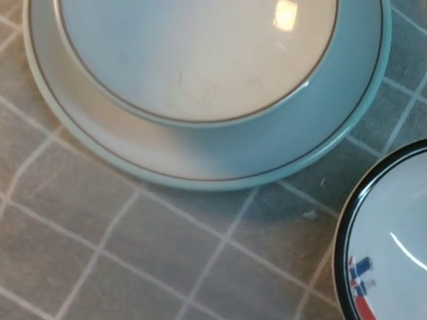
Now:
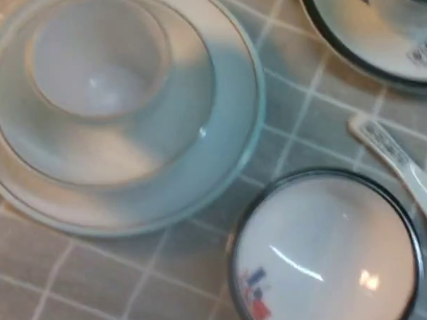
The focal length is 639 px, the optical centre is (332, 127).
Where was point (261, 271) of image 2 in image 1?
[366, 260]
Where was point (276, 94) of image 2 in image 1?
[401, 39]
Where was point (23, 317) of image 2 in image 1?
[67, 274]
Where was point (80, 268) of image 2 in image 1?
[142, 223]
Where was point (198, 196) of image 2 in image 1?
[297, 153]
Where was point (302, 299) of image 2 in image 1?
[418, 304]
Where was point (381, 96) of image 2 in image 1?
out of view
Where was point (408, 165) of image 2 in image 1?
out of view
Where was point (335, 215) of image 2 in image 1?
out of view
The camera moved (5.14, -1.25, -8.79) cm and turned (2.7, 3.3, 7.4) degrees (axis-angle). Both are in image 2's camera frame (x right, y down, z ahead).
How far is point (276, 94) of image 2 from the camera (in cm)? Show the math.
Match in image 1: (401, 39)
Lens distortion: small
Corrected for the turn = (401, 39) rotated by (-2.7, -3.3, -7.4) degrees = (354, 64)
Parallax in x = 354 - 276 = 78 px
Pixels from centre = 354 - 332 = 22 px
Depth = (focal length · move right - pixels from centre · move ahead) / parallax = (639 · 5.14 - 22 · (-8.79)) / 78 = (3284.46 - (-193.38)) / 78 = 3477.84 / 78 = 44.6 cm
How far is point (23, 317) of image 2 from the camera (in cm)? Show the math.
Match in image 1: (67, 274)
Lens distortion: small
Corrected for the turn = (67, 274) rotated by (-2.7, -3.3, -7.4) degrees = (43, 347)
Parallax in y = 347 - 317 = 30 px
Pixels from centre = 347 - 127 = 220 px
Depth = (focal length · move down - pixels from centre · move ahead) / parallax = (639 · (-1.25) - 220 · (-8.79)) / 30 = (-798.75 - (-1933.8)) / 30 = 1135.05 / 30 = 37.8 cm
